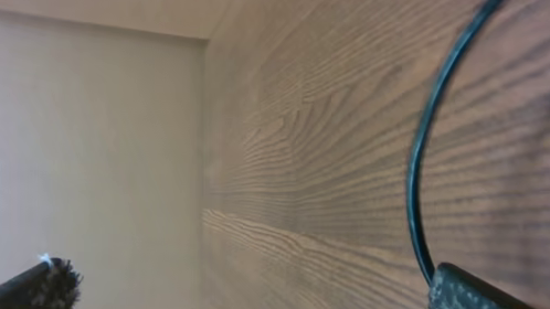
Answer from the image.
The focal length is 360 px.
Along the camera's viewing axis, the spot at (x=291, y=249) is 14 inches out.
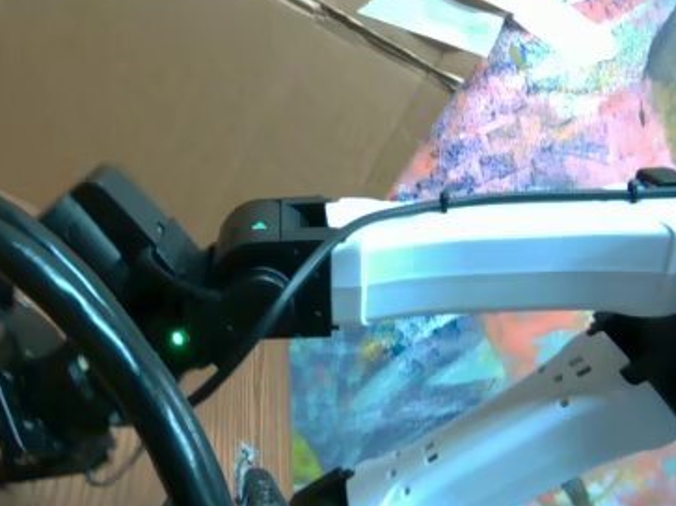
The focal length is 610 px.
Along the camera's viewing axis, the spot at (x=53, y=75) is 31 inches out.
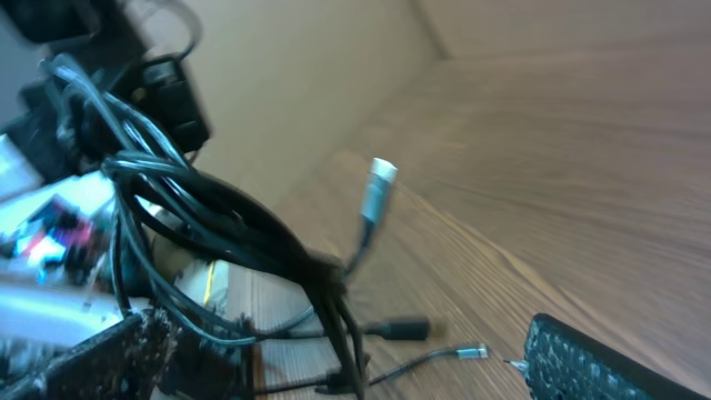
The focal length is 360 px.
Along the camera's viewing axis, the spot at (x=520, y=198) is 18 inches out.
